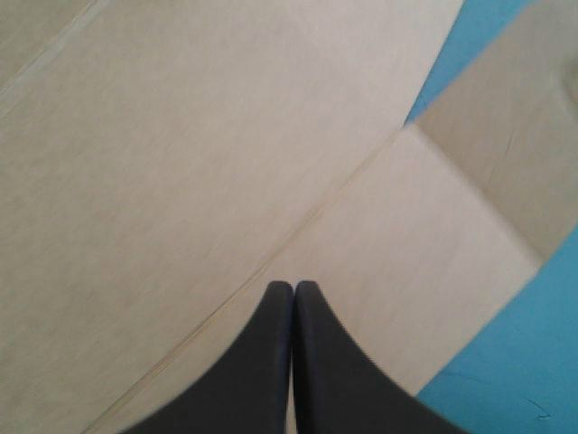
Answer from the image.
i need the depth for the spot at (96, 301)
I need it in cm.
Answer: around 24.7 cm
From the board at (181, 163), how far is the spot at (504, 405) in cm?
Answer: around 21.5 cm
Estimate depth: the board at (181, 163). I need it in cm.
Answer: around 25.9 cm
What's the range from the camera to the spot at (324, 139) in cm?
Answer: around 25.8 cm
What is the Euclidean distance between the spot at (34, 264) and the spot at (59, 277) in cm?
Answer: around 1.6 cm
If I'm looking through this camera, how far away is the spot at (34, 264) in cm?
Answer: around 25.2 cm
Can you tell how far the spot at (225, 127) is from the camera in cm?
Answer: around 26.2 cm
